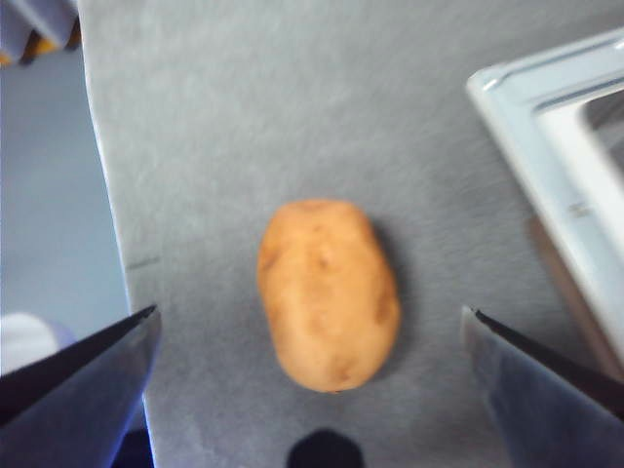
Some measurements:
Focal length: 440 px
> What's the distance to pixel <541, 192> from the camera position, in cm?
20.6 centimetres.
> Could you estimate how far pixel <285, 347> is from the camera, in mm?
189 millimetres.
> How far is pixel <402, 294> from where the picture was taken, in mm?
241 millimetres.
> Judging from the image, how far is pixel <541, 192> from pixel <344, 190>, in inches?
4.2 inches.
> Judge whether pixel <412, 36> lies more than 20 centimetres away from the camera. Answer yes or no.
Yes.
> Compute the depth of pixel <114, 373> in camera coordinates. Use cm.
10.2 centimetres.
